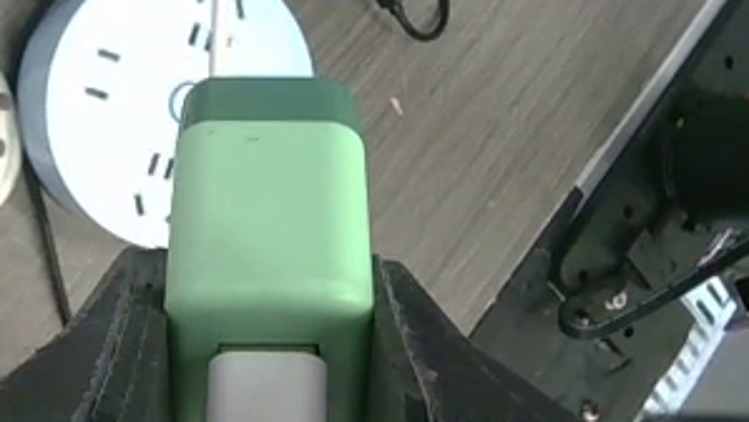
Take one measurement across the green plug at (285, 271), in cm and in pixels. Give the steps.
Actual span ≈ 2.5 cm
Edges: (167, 271), (370, 271)
Apparent span = 370 - 167 = 203 px
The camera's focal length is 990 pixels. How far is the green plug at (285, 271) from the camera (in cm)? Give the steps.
Depth = focal length * actual span / apparent span = 990 * 2.5 / 203 = 12.2 cm
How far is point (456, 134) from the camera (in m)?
0.426
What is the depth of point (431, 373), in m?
0.095
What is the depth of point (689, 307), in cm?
49.4
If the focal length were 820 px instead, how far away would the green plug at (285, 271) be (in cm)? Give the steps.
Depth = focal length * actual span / apparent span = 820 * 2.5 / 203 = 10.1 cm
